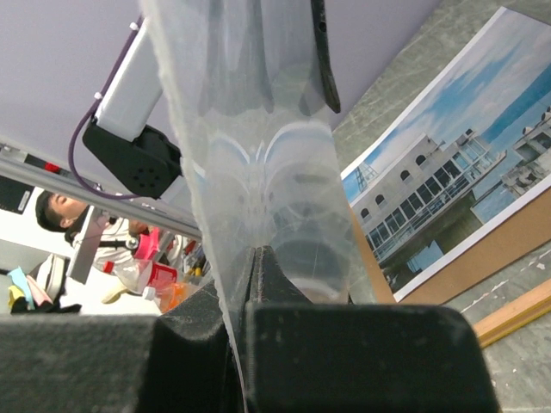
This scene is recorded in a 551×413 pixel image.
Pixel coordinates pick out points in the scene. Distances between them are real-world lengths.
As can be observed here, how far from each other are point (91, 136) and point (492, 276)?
0.525 meters

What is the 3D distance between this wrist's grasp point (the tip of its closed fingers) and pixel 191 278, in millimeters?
1085

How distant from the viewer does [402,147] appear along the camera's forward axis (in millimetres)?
657

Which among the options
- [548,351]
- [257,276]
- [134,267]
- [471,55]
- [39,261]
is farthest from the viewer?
[39,261]

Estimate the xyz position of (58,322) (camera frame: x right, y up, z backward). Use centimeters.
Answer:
(-1.9, -1.0, -3.3)

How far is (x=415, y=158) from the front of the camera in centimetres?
62.3

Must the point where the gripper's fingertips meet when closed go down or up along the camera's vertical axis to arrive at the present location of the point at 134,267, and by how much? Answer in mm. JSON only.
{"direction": "down", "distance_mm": 145}

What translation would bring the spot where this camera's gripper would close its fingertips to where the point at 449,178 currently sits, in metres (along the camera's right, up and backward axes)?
(0.265, 0.060, -0.405)

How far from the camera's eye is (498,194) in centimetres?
48.6

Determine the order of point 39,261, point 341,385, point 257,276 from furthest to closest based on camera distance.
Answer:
point 39,261, point 257,276, point 341,385

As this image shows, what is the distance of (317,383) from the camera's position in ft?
0.097

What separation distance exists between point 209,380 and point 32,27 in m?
0.790

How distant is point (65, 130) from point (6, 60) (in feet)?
0.504

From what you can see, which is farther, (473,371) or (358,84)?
(358,84)

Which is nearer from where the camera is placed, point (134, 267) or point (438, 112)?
point (438, 112)

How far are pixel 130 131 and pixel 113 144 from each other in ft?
0.088

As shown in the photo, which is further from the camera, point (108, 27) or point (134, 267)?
point (134, 267)

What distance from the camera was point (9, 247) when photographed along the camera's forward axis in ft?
10.032

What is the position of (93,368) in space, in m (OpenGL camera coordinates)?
(-0.015, -0.013, -0.030)

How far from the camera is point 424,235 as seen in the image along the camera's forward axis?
0.557 m

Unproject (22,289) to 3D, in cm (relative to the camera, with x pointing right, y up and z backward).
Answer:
(-198.4, -65.1, -288.7)

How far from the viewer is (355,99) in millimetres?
833

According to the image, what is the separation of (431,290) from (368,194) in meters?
0.224

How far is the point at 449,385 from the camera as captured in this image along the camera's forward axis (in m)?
0.030

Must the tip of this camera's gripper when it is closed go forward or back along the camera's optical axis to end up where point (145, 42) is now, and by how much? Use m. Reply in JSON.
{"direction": "forward", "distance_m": 0.267}

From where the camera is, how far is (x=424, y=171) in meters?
0.599
